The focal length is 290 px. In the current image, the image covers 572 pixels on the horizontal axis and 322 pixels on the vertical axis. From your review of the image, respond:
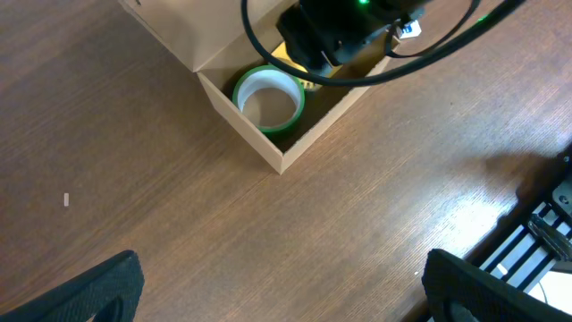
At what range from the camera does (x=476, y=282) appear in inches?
2.79

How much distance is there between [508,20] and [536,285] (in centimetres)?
39.5

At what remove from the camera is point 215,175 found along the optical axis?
0.390m

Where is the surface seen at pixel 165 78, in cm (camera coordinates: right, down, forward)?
(-17.5, -12.0, 41.7)

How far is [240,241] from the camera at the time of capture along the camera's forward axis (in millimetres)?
373

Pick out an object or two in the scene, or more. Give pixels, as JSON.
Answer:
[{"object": "box", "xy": [241, 125]}]

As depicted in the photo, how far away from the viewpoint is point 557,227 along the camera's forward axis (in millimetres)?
372

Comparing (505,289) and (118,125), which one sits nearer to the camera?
(505,289)

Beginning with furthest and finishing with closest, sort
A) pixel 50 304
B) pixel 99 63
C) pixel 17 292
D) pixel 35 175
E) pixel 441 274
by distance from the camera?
pixel 99 63 > pixel 35 175 > pixel 17 292 > pixel 441 274 > pixel 50 304

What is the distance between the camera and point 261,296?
0.360 meters

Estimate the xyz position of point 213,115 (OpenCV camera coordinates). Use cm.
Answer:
(-10.4, -6.4, 40.8)

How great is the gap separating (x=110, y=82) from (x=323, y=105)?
308 millimetres

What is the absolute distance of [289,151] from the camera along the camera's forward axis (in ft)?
1.000

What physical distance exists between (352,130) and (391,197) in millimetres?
106

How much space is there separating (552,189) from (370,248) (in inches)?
10.08

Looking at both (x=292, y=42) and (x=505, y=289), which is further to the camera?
(x=292, y=42)

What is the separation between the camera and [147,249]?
1.206ft

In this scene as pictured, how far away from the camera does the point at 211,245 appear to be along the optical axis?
1.218 feet
